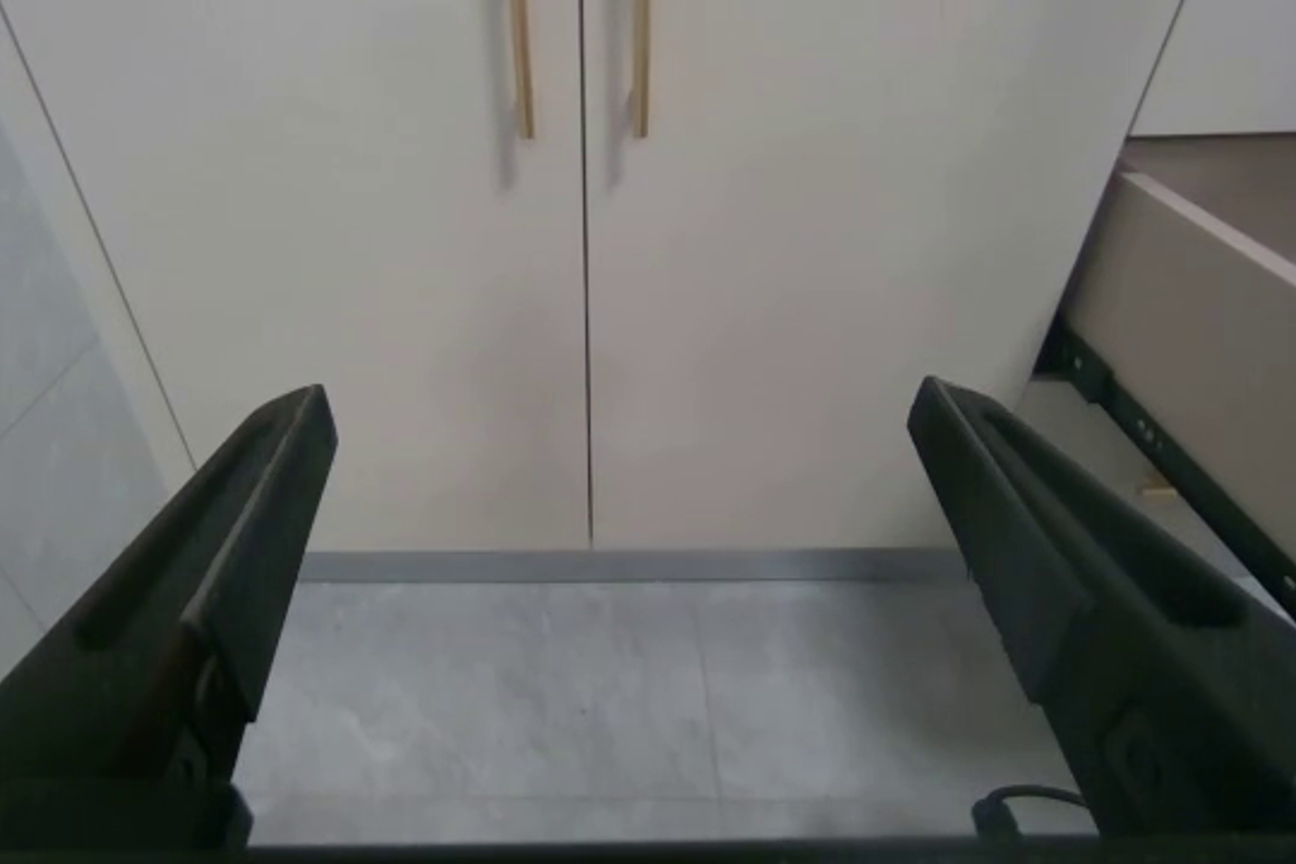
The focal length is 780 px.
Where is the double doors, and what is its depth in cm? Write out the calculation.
Location: (812, 265)
Opposite edges: (118, 274), (1066, 274)
Apparent span = 1066 - 118 = 948 px
Real span ≈ 77.0 cm
Depth = focal length · real span / apparent span = 780 · 77.0 / 948 = 63.4 cm
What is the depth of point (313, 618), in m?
0.914
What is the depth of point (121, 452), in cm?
70.4
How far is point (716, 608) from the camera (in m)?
0.896
